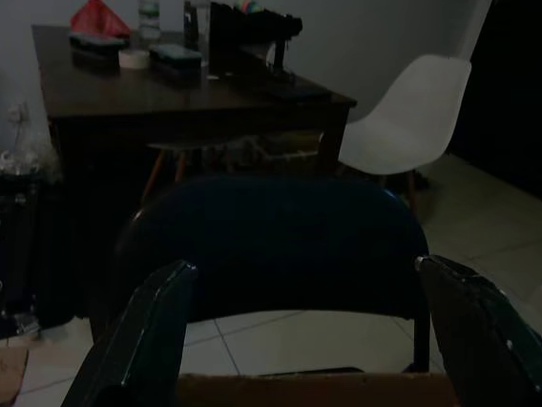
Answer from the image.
(1) Give me the range from the camera to the point at column 465, row 333.
Solution: 0.08 m
(2) Depth to the point at column 105, row 11, please.
Solution: 1.31 m
(3) What's the distance to the point at column 319, row 232 from the camera position?
Solution: 0.51 m
(4) Guess how far the point at column 22, row 293 is from the lens.
Solution: 1.06 m
(5) Say which is more distant from the camera: the point at column 239, row 238 or the point at column 177, row 85.
Solution: the point at column 177, row 85
